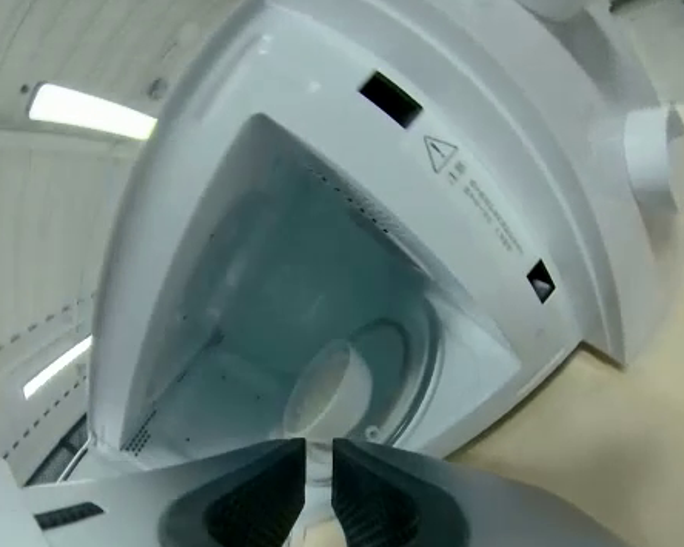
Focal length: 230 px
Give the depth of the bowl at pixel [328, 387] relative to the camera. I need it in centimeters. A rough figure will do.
Maybe 17cm.

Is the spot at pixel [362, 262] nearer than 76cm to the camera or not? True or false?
True

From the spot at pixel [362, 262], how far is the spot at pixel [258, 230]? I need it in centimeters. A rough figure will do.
Roughly 16cm in a straight line.

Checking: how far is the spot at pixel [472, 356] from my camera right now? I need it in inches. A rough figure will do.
Its depth is about 6in.

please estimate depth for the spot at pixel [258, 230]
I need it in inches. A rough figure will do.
I'd say 12in.

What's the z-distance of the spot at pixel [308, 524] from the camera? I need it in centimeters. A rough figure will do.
Approximately 17cm.

